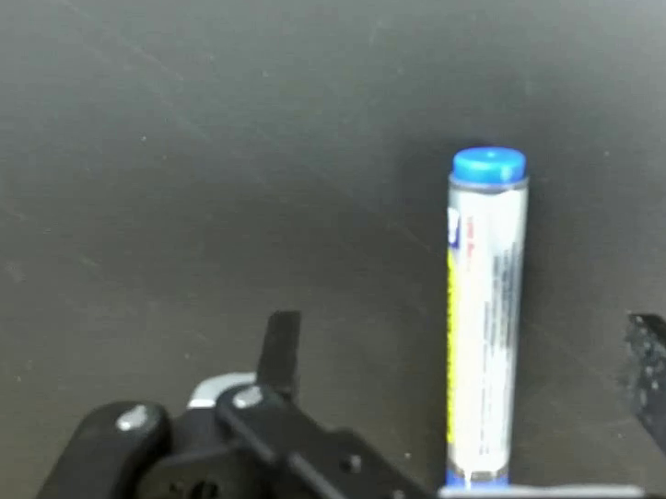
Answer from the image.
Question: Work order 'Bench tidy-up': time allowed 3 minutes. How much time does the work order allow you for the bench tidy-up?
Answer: 3 minutes

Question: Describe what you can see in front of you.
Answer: A white marker with blue ends lies on a dark, lightly scratched surface, with black gripper parts visible at the edges of the view.

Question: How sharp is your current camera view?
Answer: Somewhat blurry

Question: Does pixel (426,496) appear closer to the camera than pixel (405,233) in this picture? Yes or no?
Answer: yes

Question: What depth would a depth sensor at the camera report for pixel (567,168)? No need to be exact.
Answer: about 172 mm

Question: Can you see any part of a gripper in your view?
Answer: Yes, black gripper parts are visible near the bottom and right edges.

